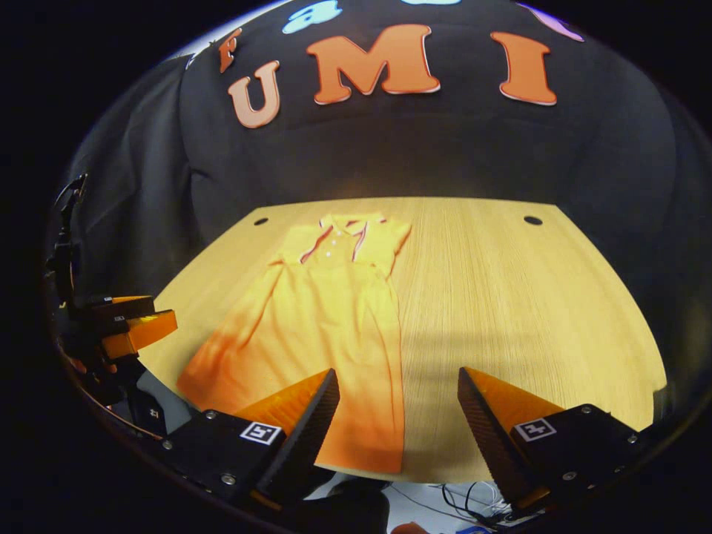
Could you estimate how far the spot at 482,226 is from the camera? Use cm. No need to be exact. 47 cm
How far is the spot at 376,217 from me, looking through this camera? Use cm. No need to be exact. 58 cm
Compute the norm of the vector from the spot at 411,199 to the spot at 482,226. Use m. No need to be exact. 0.26 m
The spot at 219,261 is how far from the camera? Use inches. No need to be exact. 22 in
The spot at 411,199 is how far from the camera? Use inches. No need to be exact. 26 in
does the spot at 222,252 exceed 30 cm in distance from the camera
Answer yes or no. yes
